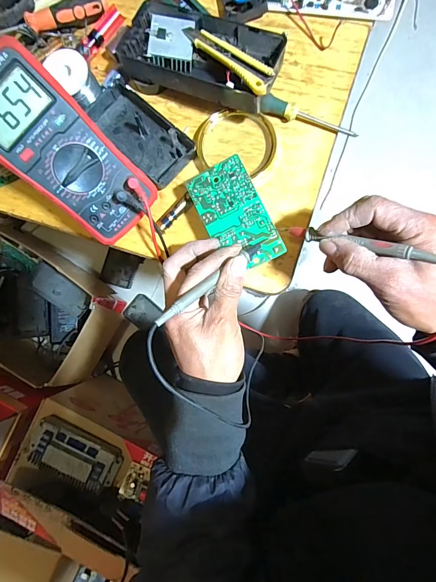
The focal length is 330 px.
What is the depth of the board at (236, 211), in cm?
34.2
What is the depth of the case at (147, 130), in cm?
38.4
